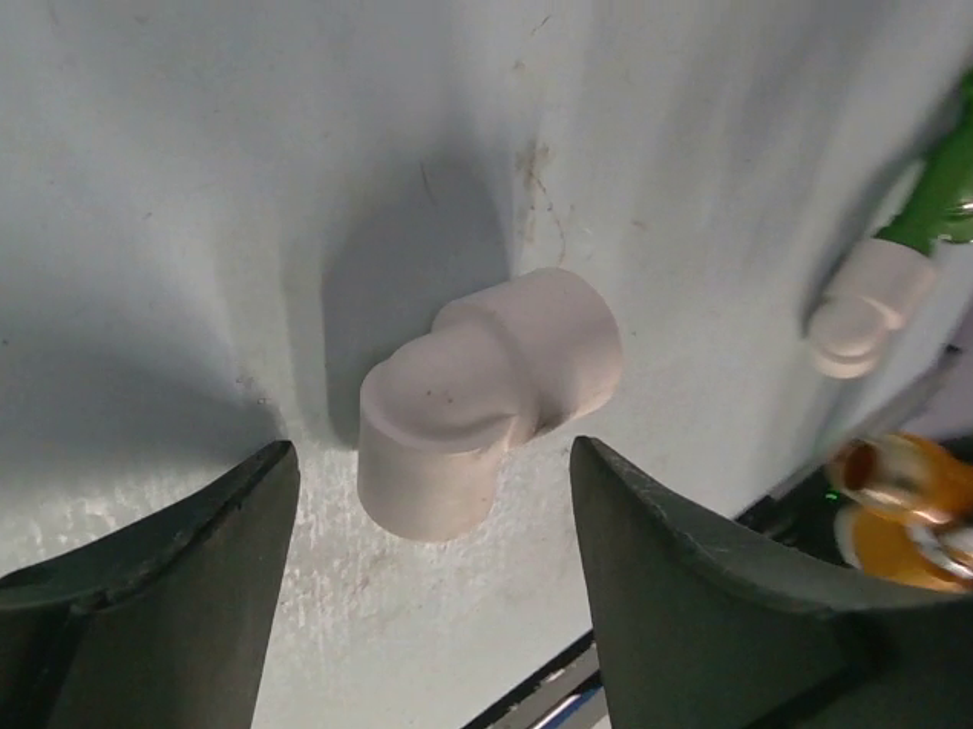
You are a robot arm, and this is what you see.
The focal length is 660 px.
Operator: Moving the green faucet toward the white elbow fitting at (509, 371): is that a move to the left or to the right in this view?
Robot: left
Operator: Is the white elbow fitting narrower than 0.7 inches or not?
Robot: no
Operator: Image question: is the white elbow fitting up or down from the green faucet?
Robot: down
